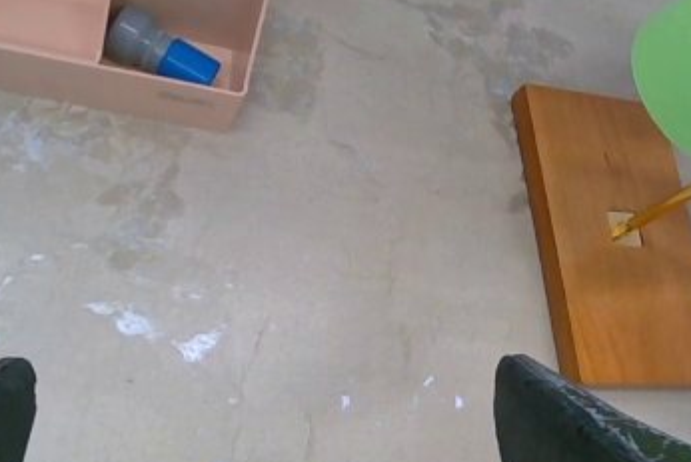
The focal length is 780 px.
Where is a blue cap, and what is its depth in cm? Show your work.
Position in the image: (186, 65)
Edge pixels: (164, 54), (214, 79)
Size in pixels = sqrt((214 - 164)^2 + (79 - 54)^2) = 56 px
Actual size: about 3.2 cm
Distance = focal length * actual size / size in pixels = 780 * 3.2 / 56 = 44.6 cm
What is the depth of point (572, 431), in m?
0.106
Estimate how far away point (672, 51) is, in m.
0.326
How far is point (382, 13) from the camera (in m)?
0.552
